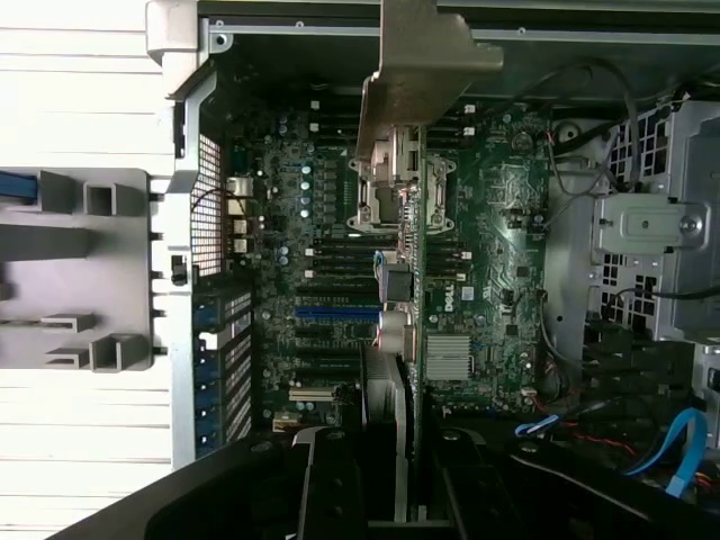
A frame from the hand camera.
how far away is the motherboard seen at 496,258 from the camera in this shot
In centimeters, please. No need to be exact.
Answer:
about 43 cm
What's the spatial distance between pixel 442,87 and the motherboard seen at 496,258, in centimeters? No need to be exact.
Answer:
about 36 cm
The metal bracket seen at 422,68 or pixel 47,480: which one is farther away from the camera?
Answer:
pixel 47,480
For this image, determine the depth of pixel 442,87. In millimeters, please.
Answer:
about 94 mm
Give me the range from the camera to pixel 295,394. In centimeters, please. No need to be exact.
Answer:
about 43 cm
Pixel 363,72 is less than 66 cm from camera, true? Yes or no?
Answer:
yes
